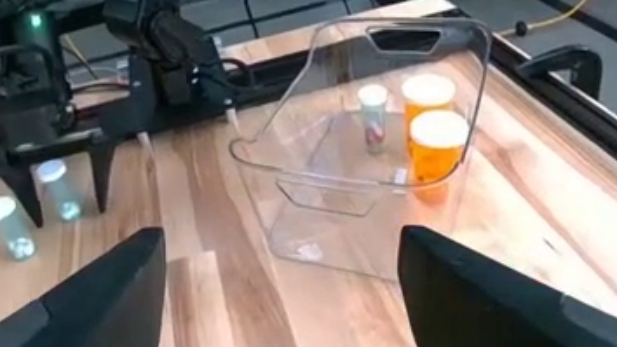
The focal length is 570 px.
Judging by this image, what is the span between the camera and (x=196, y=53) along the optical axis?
63.8 cm

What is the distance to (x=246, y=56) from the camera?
2.529ft

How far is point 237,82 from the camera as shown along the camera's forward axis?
688 mm

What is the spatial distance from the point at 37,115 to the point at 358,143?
31.4 centimetres

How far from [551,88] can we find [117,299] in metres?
0.606

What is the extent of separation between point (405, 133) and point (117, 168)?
12.22 inches

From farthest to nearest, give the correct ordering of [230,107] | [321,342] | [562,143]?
[230,107] → [562,143] → [321,342]

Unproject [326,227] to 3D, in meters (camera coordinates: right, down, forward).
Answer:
(0.014, 0.046, 0.497)

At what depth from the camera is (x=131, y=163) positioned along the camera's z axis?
0.611 meters

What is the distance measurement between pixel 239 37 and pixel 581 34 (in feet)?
4.876

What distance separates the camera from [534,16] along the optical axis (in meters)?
2.604

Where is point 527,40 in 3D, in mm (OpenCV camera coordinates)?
(899, -555, 2447)

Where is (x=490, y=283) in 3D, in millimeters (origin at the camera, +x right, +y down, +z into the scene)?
(25, 15, 82)

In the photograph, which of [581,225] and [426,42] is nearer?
[581,225]

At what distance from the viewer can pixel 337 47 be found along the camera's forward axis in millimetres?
602

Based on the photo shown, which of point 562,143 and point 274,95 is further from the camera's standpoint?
point 274,95

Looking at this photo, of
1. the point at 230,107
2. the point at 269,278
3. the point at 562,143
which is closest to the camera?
the point at 269,278

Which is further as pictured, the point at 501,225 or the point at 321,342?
the point at 501,225

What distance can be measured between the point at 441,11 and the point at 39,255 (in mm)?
584

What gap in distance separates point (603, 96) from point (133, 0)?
1.930 metres

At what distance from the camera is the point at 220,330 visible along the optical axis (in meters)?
0.425

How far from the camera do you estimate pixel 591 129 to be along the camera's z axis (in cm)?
55.3

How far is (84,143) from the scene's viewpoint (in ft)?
1.736
